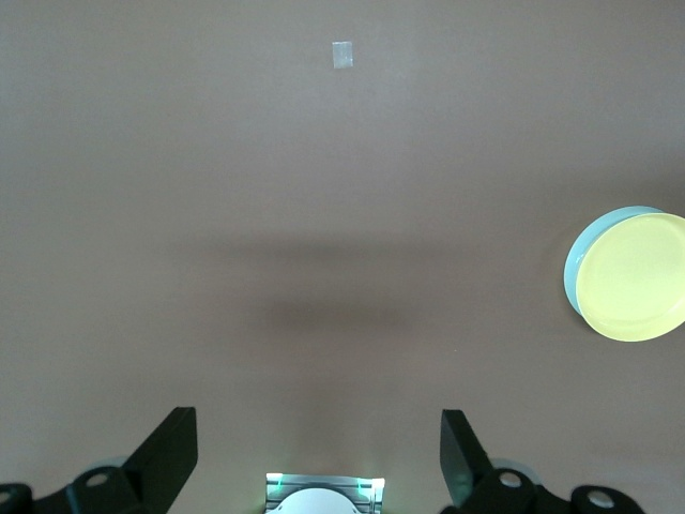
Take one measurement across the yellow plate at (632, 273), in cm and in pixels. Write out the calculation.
Actual size ≈ 18.0 cm
Opposite edges: (630, 218), (630, 341)
Size in the image = 341 − 218 = 123 px
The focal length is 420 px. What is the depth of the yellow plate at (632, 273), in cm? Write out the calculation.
Distance = focal length × actual size / size in the image = 420 × 18.0 / 123 = 61.5 cm
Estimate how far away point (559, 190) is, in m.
0.561
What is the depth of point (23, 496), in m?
0.097
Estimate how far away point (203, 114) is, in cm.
53.0
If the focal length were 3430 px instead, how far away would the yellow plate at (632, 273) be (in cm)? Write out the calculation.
Distance = focal length × actual size / size in the image = 3430 × 18.0 / 123 = 502.0 cm
